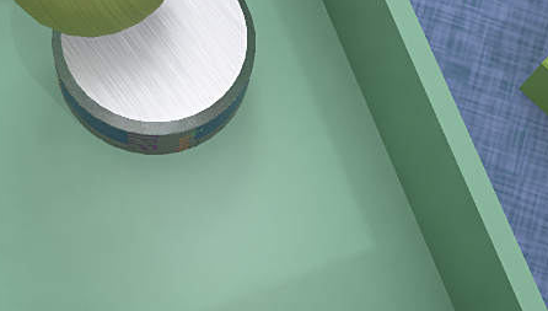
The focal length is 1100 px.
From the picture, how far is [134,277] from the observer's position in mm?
461

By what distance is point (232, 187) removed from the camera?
478 mm

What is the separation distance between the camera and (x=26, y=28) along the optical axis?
49.0 cm

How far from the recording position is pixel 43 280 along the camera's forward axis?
456mm

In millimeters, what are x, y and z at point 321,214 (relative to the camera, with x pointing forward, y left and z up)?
(479, -21, -26)

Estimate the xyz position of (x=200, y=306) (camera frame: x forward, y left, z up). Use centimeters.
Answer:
(46.0, 3.1, -6.4)

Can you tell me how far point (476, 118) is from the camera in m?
0.505

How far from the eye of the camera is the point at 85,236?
0.464m

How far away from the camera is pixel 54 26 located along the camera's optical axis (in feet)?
1.363

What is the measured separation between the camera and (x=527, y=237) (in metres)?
0.490

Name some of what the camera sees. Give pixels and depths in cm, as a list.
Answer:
- can (164, 68): 45.4 cm
